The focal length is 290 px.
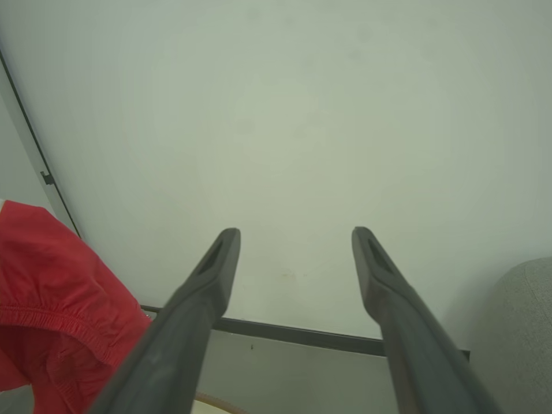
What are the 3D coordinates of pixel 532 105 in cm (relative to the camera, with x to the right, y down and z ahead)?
(35.7, -14.4, 35.8)

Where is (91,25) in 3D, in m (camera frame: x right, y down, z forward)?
(-0.356, -0.352, 0.596)

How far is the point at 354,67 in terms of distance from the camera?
17.25 inches

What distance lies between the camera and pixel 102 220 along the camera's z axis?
820mm

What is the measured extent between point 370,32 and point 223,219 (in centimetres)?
45.1

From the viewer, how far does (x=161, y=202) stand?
70.8 centimetres

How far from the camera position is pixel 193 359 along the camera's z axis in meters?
0.074

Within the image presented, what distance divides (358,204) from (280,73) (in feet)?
0.859

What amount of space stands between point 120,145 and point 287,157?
1.330 feet

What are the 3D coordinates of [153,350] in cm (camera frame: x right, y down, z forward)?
(-2.9, 3.4, 6.8)

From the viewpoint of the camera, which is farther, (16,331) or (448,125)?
(448,125)

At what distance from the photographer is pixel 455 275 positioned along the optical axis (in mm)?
489

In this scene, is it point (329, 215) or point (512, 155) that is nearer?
point (512, 155)

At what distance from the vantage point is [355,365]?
2.020ft

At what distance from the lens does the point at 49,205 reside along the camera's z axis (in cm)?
79.5

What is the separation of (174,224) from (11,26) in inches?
22.05

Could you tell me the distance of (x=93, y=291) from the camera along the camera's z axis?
0.301 meters

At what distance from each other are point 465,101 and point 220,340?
77.9cm

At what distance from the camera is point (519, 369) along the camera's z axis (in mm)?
276

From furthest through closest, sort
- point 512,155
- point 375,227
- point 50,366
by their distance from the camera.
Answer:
1. point 375,227
2. point 512,155
3. point 50,366

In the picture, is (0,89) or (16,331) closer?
(16,331)

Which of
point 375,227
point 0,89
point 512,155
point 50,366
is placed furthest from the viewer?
point 0,89
